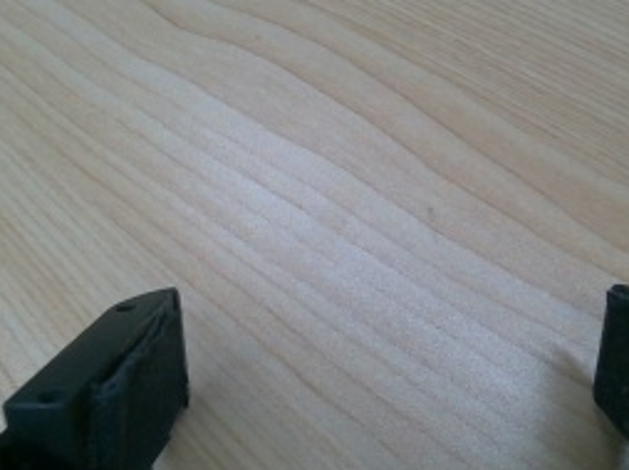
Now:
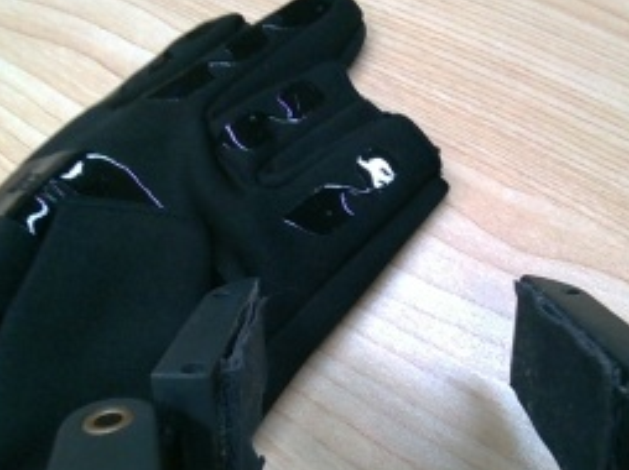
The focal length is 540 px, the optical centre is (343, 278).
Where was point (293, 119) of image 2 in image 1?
moved
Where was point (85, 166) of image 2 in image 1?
moved
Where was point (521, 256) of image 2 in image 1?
[621, 255]
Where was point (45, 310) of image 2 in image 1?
moved
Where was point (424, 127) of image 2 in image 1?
[511, 105]
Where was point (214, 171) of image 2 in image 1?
moved
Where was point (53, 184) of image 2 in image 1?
moved
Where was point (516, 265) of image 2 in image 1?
[616, 266]
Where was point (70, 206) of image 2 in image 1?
moved
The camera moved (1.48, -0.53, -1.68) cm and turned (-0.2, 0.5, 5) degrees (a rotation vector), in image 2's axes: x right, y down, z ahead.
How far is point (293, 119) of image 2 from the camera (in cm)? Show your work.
Same point in image 1: it moved, so can't triangulate
Estimated depth ≈ 14.4 cm
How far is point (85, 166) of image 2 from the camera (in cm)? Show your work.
Same point in image 1: it moved, so can't triangulate
Estimated depth ≈ 12.1 cm
